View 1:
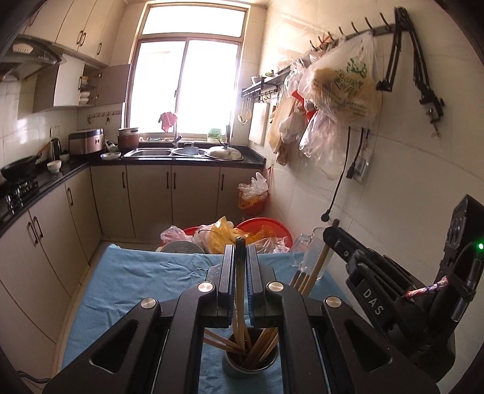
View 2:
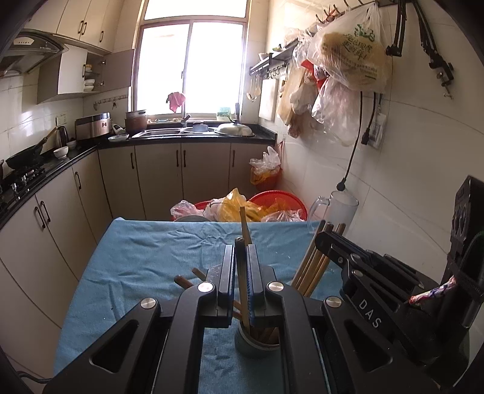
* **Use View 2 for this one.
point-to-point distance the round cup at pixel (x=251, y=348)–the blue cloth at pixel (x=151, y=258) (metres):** 0.3
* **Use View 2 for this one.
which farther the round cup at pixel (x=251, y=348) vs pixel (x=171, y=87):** pixel (x=171, y=87)
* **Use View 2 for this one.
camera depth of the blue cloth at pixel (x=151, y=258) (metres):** 0.4
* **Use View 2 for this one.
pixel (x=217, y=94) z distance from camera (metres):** 1.7
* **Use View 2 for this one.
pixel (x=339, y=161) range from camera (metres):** 0.7
